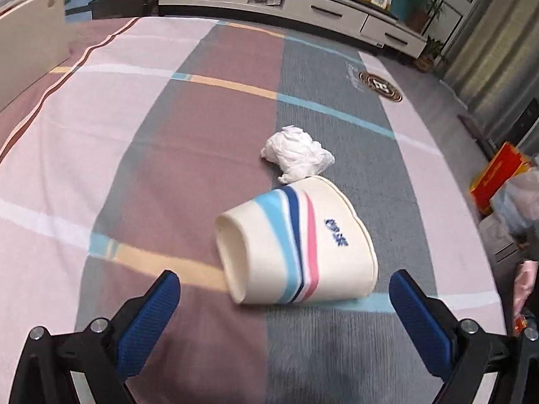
Q: Give me the width of the white paper cup located at <298, 245>, please. Give it in centimeters.
A: Side to side, the width of the white paper cup located at <298, 245> is about 9.4 cm.
Q: I need the actual distance from the white paper cup located at <298, 245> to the crumpled white tissue located at <297, 156>, not the on-screen one. Give it in centimeters.
A: The 3D distance between the white paper cup located at <298, 245> and the crumpled white tissue located at <297, 156> comes to 7.0 cm.
Q: Tell me the distance between the TV cabinet located at <285, 3> and the striped cloth-covered table located at <169, 141>. Give it in centimeters.
A: The TV cabinet located at <285, 3> and the striped cloth-covered table located at <169, 141> sit about 171.0 cm from each other.
